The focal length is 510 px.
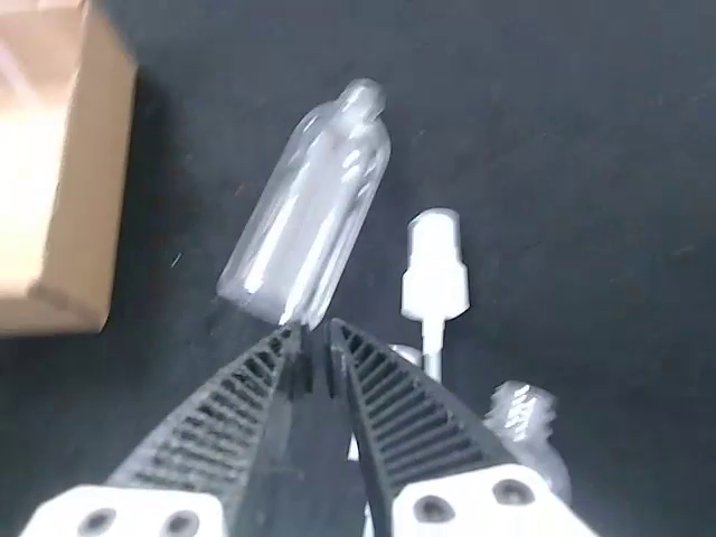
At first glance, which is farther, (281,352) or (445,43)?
(445,43)

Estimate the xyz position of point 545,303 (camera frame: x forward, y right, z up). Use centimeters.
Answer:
(20.8, 8.0, -1.6)

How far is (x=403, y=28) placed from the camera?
263 millimetres

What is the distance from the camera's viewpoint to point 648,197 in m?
0.219

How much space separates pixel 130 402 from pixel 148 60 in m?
0.177

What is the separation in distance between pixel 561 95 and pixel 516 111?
0.074ft

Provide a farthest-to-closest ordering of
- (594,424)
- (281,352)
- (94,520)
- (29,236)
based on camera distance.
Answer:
(29,236) → (594,424) → (281,352) → (94,520)

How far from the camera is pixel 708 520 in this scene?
176mm

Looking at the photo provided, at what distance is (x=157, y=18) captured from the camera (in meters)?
0.281

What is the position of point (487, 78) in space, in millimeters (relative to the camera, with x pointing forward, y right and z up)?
(248, 66, 90)

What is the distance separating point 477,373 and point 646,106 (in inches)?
5.81

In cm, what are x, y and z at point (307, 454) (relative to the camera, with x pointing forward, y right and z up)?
(19.7, -1.7, -7.4)

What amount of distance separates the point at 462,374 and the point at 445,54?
6.23 inches

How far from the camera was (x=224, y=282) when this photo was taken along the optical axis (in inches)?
8.84

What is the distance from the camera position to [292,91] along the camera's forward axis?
10.08 inches

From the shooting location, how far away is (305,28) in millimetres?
269

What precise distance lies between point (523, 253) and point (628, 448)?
83 mm

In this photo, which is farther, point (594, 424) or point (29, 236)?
point (29, 236)

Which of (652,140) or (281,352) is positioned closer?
(281,352)

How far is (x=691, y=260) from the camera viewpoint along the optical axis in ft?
0.682

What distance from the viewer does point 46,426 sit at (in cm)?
21.0

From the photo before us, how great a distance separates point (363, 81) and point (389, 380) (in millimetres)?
187

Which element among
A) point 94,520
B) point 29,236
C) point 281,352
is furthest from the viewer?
point 29,236
